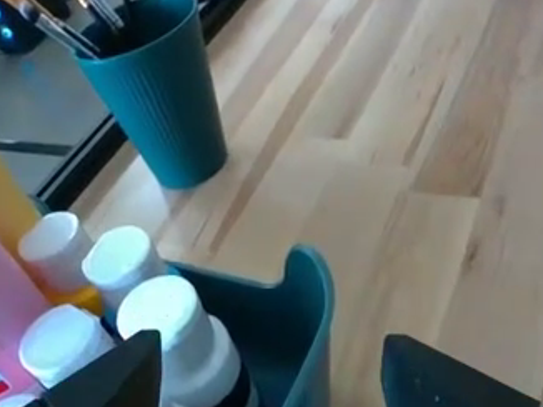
Q: If someone wants to set a spoon beside the teal cup on the side opposite the gripper, which side, left or right, in the camera's view should they use?
A: left
Q: Does `assert z(the teal cup) <= z(the white-capped bottle at <209, 386>)` pass, with z the distance along the camera's optical axis?
A: no
